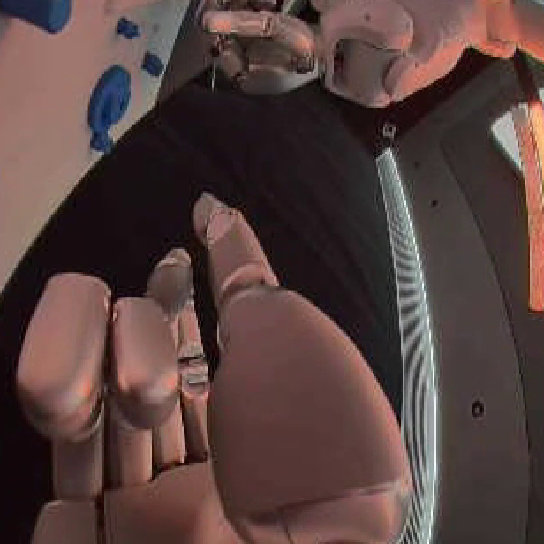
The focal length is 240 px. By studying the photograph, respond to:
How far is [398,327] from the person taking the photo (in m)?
1.660

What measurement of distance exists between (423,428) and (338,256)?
1.017m

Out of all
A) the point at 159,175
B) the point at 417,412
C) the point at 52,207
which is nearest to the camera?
the point at 52,207

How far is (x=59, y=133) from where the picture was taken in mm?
144

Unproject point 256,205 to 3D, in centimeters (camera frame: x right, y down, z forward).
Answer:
(-5.7, -21.7, 96.8)

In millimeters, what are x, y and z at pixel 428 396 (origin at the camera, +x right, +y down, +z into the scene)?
(1044, 586, 1300)

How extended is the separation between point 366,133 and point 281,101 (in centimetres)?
165.5

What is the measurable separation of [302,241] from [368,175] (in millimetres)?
1626

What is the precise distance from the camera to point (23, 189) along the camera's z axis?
0.409ft

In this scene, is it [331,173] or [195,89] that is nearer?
[195,89]

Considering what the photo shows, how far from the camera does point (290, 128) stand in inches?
57.04

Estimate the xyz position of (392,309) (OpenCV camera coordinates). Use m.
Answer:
(0.910, 0.197, 1.677)

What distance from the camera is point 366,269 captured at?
1535 millimetres

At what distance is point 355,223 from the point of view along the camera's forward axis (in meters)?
1.645

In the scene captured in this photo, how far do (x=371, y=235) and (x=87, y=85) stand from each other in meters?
1.891

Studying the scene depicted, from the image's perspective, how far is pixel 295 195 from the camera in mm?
1204

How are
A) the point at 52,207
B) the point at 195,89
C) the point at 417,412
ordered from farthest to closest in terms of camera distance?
the point at 417,412
the point at 195,89
the point at 52,207

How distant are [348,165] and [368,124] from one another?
3.481ft

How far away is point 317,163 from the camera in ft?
4.991

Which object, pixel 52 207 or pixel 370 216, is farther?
pixel 370 216

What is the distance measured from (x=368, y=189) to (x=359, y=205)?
17.55 inches

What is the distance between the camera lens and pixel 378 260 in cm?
174.5

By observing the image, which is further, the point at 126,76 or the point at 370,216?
the point at 370,216
